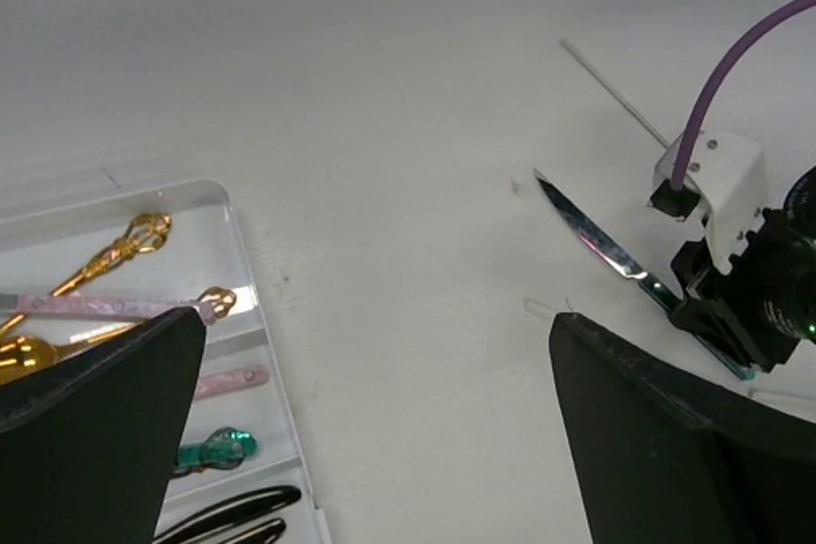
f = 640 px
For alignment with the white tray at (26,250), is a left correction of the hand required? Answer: Yes
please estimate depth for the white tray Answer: 399 mm
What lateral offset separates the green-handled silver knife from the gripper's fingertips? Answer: 152 mm to the right
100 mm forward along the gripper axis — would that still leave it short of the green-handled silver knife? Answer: Yes
